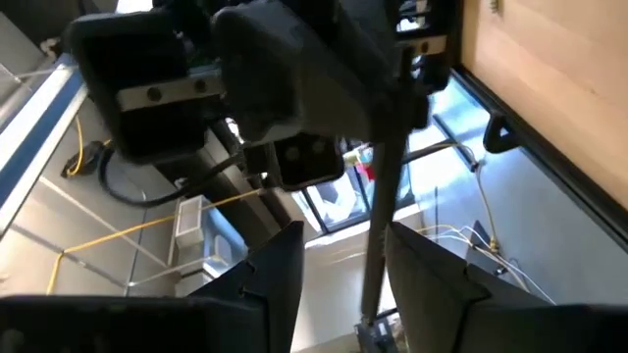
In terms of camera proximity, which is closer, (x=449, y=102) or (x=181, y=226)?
(x=449, y=102)

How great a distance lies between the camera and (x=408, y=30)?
0.188 metres

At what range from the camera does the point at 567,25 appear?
12.96 inches

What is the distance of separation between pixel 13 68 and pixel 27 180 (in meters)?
1.405

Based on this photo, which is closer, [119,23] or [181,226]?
[119,23]

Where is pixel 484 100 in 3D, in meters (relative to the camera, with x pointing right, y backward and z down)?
(0.271, -0.511, -0.129)

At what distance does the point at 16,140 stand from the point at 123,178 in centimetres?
191.4

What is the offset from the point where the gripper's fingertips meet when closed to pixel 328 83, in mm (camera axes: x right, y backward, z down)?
(-6, 6, -50)

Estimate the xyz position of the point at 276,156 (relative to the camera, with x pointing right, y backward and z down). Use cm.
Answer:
(-2.3, -18.3, -1.3)

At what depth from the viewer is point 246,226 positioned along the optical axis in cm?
477.9

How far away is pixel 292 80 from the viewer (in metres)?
0.120

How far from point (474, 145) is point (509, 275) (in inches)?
47.53

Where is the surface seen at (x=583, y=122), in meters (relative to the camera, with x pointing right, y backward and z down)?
(0.300, -0.353, -0.065)

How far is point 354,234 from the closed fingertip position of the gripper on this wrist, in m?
5.239

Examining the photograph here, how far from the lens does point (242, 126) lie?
0.153 meters

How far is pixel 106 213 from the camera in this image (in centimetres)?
310.5

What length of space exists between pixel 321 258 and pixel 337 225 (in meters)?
0.599

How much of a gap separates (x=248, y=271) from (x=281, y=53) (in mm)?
81

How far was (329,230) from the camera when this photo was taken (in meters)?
5.301

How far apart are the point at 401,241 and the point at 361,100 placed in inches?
1.73

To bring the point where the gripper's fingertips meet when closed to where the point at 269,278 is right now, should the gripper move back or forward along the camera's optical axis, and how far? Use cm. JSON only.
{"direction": "back", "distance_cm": 4.5}

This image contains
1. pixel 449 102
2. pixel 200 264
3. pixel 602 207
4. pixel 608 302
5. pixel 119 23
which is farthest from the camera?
pixel 200 264

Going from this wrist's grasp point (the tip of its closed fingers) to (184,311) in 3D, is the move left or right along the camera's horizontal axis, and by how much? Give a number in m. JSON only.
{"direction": "left", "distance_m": 0.025}

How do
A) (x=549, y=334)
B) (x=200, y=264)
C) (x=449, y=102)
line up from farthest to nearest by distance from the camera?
(x=200, y=264) > (x=449, y=102) > (x=549, y=334)

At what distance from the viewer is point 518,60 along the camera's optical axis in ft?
1.380

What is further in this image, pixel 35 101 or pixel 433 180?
pixel 433 180

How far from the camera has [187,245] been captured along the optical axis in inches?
148.44
